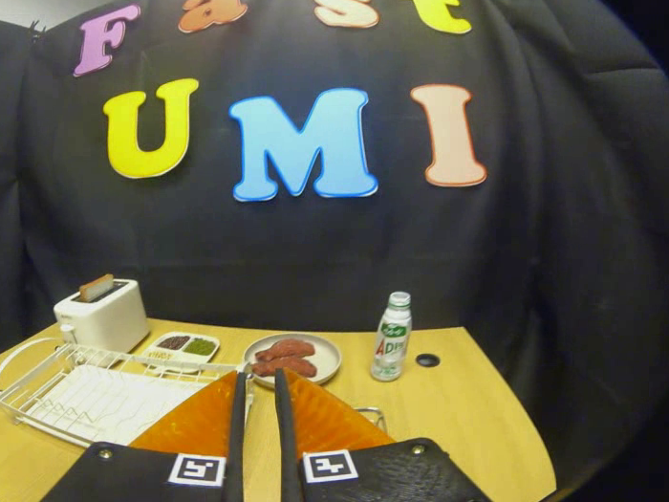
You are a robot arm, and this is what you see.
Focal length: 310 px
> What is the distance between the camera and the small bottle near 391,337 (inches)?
21.0 in
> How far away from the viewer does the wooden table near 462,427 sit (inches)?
16.0 in
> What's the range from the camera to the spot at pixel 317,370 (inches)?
23.2 in
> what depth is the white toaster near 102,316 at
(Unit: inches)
19.9 in
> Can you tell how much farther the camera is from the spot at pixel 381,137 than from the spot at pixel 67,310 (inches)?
10.0 in
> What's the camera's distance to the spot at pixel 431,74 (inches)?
26.7 in
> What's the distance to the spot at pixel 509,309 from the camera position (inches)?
31.9 in
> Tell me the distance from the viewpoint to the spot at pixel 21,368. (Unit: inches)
15.6 in
